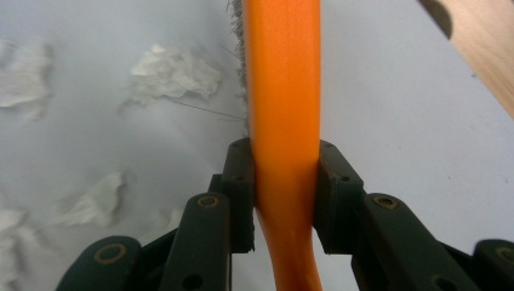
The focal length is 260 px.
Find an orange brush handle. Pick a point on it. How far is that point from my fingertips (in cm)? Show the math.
Where the fingertips would meet: at (277, 165), depth ≈ 11.2 cm
Orange brush handle: at (280, 22), depth ≈ 7.7 cm
Ahead = object depth - fingertip depth = 7.7 - 11.2 = -3.5 cm
Right of the fingertips ≈ -0.2 cm
Down from the fingertips ≈ -4.4 cm
Distance = sqrt(ahead^2 + right^2 + down^2) = sqrt((-3.5)^2 + (-0.2)^2 + (-4.4)^2) = 5.6 cm
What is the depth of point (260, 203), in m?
0.093
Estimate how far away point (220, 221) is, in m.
0.064
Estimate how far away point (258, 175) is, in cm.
9.0
